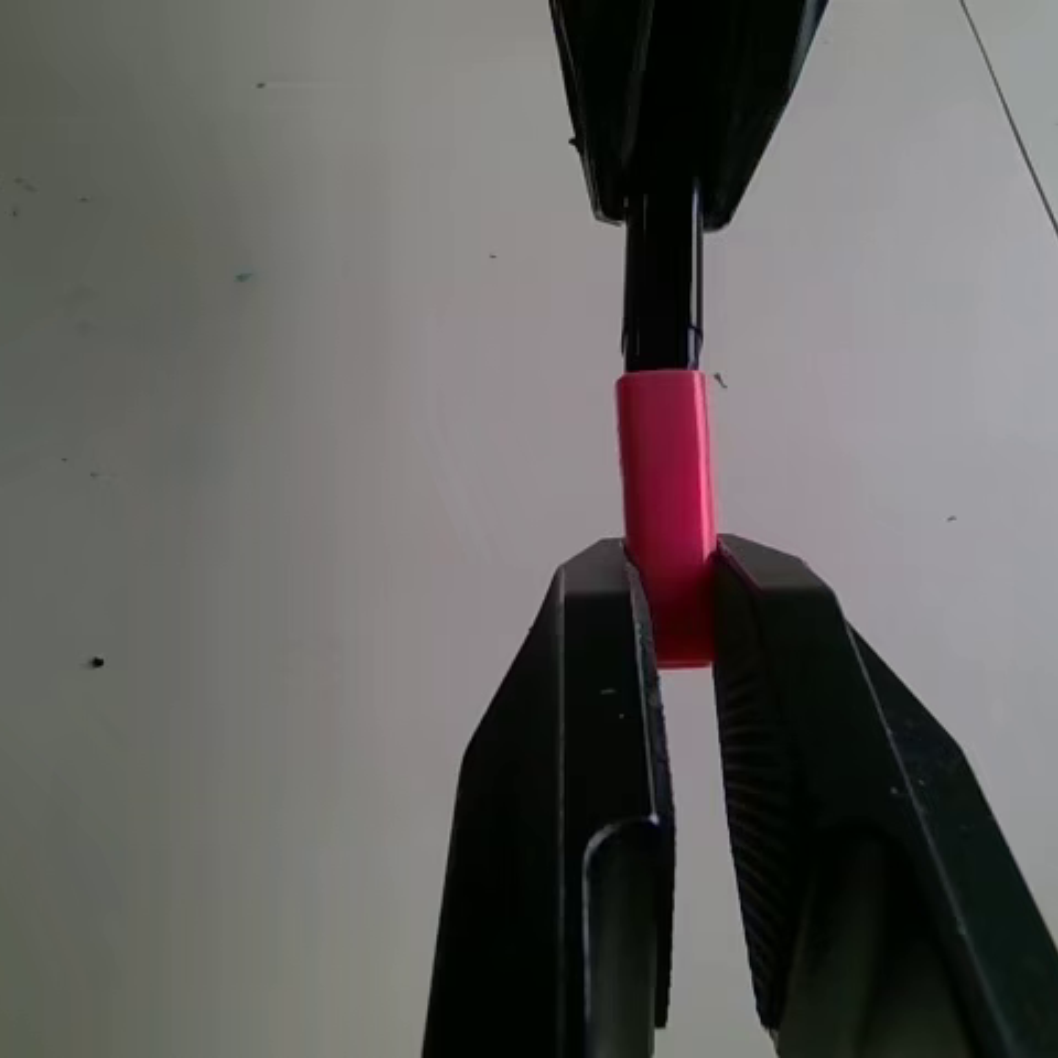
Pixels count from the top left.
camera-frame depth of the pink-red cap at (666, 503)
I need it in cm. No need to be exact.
About 10cm.
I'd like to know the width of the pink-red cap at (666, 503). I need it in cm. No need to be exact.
roughly 1cm
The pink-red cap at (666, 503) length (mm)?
It measures roughly 33mm.
